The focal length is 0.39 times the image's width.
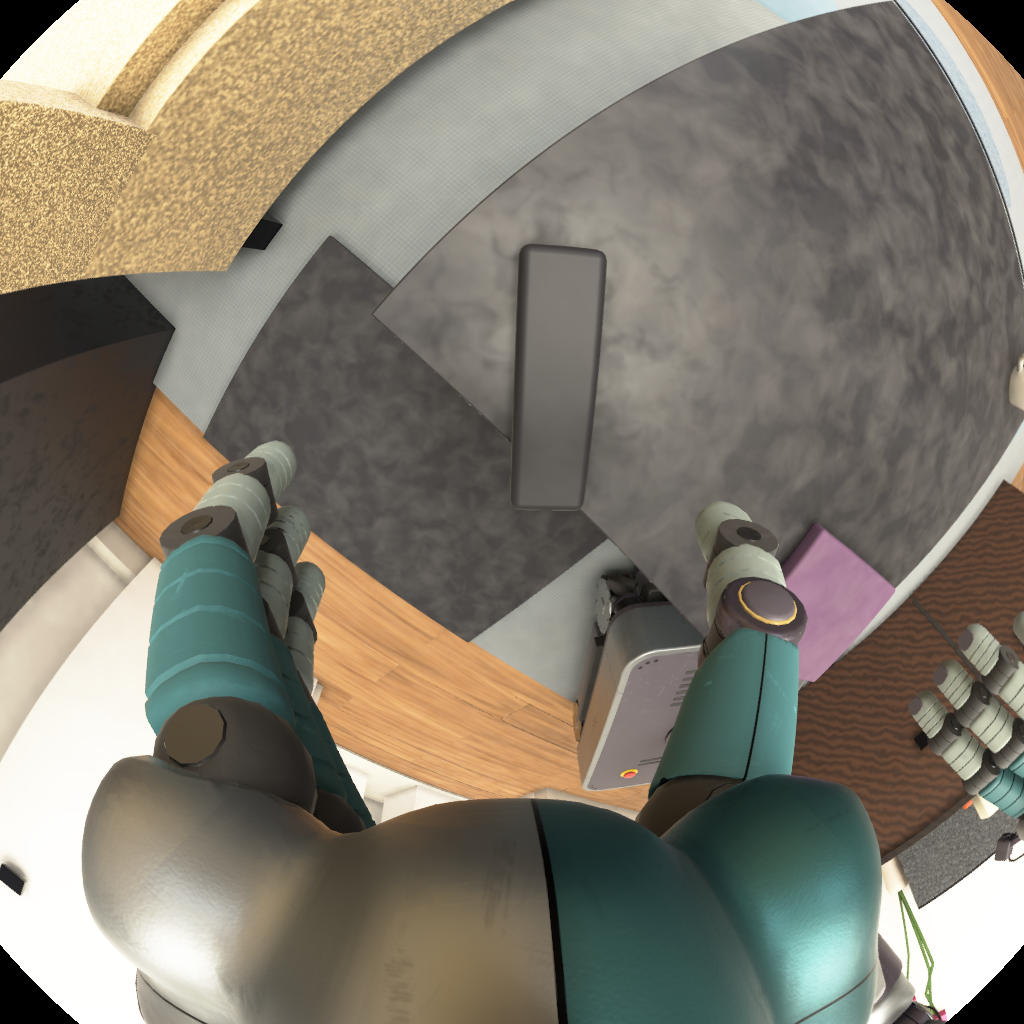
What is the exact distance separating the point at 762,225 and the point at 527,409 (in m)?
0.25

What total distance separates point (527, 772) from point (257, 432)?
5.116 feet

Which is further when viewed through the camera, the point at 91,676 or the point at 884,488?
the point at 91,676

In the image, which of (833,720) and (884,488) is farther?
(833,720)

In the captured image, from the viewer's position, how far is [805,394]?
0.29 meters

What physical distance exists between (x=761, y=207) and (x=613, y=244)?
5.43 inches

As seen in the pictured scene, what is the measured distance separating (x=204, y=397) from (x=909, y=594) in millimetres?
2393

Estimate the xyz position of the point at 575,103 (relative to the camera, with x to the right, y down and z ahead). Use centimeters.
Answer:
(10.9, -69.9, 43.2)

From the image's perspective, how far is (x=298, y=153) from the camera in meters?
0.37

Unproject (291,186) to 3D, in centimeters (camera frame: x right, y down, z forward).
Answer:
(-39.4, -58.1, 47.8)

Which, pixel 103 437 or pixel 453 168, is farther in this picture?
pixel 103 437

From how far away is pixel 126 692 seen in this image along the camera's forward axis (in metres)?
0.59

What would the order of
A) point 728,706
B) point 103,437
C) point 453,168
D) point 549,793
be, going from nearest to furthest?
1. point 728,706
2. point 453,168
3. point 103,437
4. point 549,793

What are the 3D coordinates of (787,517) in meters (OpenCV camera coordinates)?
(0.284, 0.006, 0.350)

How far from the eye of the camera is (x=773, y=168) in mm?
191

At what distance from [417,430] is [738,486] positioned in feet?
1.81

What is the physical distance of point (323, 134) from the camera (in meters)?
0.37

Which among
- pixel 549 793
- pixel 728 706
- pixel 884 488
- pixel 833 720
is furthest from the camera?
pixel 549 793

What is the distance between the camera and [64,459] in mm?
432

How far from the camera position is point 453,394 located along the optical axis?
0.68 metres

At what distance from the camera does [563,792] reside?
157.2 cm

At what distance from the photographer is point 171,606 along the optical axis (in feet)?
0.21

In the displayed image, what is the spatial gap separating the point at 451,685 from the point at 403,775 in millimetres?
754
